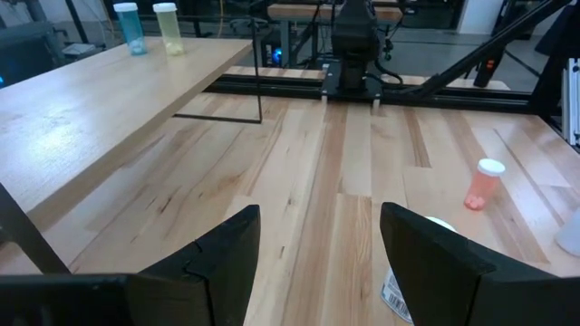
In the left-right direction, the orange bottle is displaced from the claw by 21 centimetres to the right.
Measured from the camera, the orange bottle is 33 centimetres away.
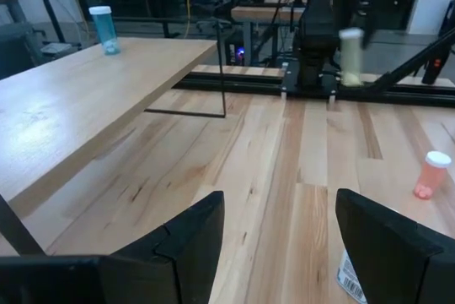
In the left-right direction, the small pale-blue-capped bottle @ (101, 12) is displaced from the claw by 22 centimetres to the left.
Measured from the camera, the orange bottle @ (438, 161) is 33 centimetres away.
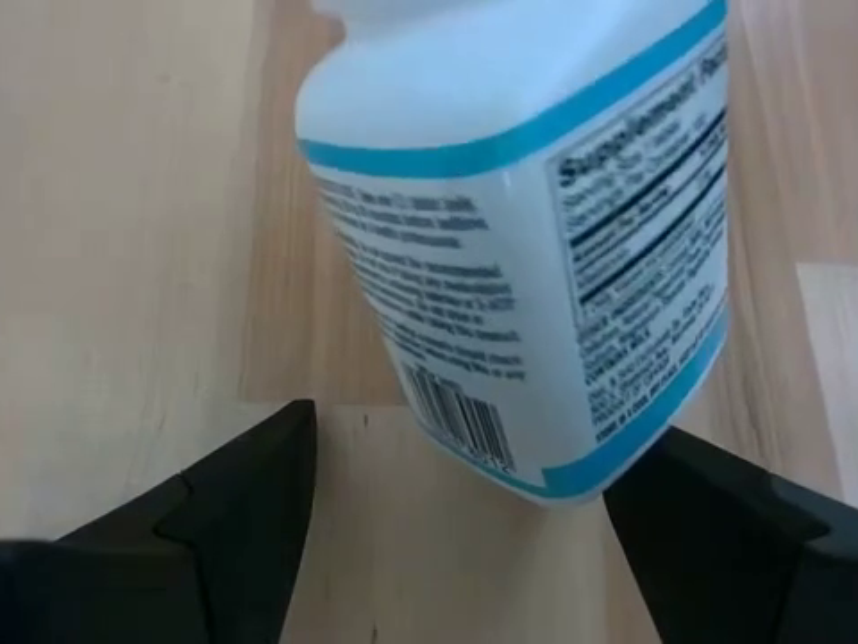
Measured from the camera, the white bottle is 5 centimetres away.
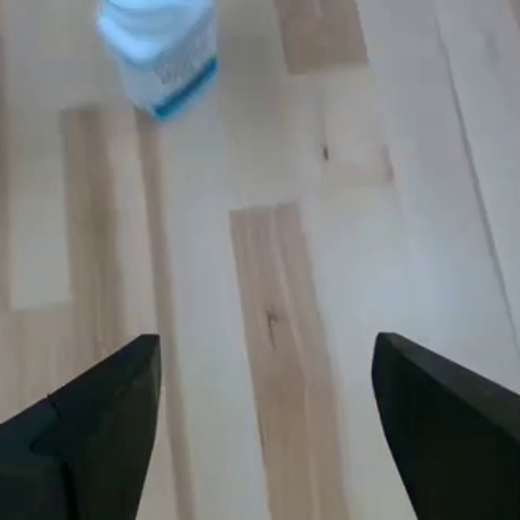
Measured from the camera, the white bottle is 21 centimetres away.
